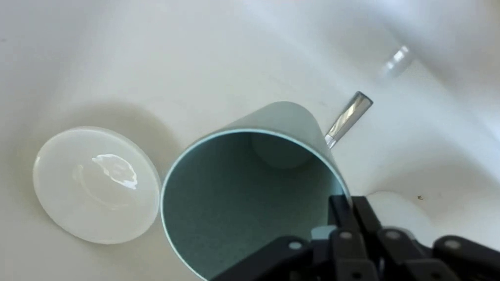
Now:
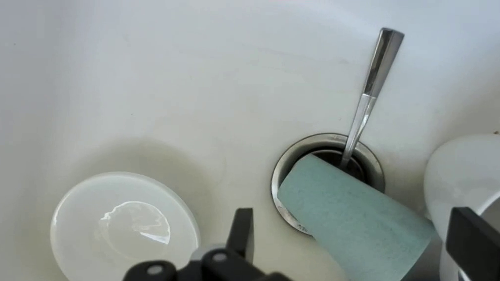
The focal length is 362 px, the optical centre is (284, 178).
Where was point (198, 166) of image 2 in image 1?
[176, 147]
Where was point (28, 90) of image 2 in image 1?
[46, 45]
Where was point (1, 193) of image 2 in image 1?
[0, 123]
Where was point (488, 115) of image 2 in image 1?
[417, 182]
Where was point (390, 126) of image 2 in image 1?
[342, 165]
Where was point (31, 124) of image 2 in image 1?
[40, 72]
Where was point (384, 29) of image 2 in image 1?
[359, 93]
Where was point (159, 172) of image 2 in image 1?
[141, 141]
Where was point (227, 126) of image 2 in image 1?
[210, 123]
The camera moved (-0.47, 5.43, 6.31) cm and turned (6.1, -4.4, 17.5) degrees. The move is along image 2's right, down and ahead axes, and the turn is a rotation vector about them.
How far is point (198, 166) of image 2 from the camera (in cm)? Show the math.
Match in image 1: (176, 147)
Lens distortion: small
Without the rotation = (176, 147) rotated by (-6.1, 4.4, -17.5) degrees = (207, 214)
Disparity in y = 214 - 166 = 48 px
Pixels from centre = 214 - 178 = 36 px
Depth = (focal length * move down - pixels from centre * move ahead) / disparity = (362 * 5.43 - 36 * 6.31) / 48 = (1965.66 - 227.16) / 48 = 1738.5 / 48 = 36.2 cm
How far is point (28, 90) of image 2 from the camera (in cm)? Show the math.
Match in image 1: (46, 45)
Lens distortion: small
Without the rotation = (46, 45) rotated by (-6.1, 4.4, -17.5) degrees = (67, 159)
Disparity in y = 159 - 90 = 69 px
Pixels from centre = 159 - 178 = -19 px
Depth = (focal length * move down - pixels from centre * move ahead) / disparity = (362 * 5.43 - (-19) * 6.31) / 69 = (1965.66 - (-119.89)) / 69 = 2085.55 / 69 = 30.2 cm
